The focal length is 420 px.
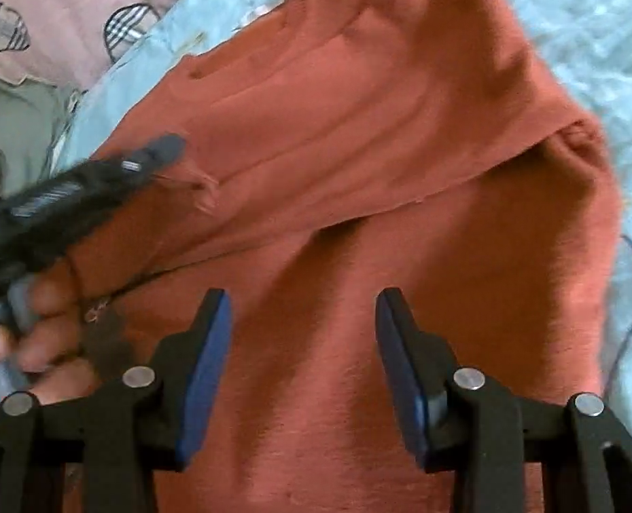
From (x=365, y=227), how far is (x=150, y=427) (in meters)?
0.144

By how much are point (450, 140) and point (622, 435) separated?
0.151 m

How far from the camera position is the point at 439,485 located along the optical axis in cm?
12.7

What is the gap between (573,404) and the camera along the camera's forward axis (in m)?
0.069

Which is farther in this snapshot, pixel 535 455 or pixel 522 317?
pixel 522 317

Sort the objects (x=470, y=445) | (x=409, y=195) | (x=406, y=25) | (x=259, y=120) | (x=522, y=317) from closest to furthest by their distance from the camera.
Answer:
(x=470, y=445)
(x=522, y=317)
(x=409, y=195)
(x=406, y=25)
(x=259, y=120)

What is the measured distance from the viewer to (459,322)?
14.6 cm

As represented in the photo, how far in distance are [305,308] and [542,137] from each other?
0.132m

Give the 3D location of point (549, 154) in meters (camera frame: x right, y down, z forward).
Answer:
(0.093, -0.037, 0.144)

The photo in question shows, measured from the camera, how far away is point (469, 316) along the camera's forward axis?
0.474 feet

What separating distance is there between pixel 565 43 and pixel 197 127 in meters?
0.269

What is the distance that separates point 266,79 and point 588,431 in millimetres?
309

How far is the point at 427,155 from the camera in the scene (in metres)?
0.187

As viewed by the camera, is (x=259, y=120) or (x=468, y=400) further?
(x=259, y=120)

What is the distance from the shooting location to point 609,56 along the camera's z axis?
0.483 ft

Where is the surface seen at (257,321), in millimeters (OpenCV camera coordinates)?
(-31, 35, 220)

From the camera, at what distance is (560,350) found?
0.364 ft

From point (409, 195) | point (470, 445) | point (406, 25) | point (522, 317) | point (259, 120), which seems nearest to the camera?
point (470, 445)

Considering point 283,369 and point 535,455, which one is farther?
point 283,369

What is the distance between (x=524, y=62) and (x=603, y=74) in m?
0.042

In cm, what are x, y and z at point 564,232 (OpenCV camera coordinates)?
(8.5, -0.6, 12.6)

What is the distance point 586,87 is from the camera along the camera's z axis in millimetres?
154

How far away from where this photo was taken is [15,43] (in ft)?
1.715
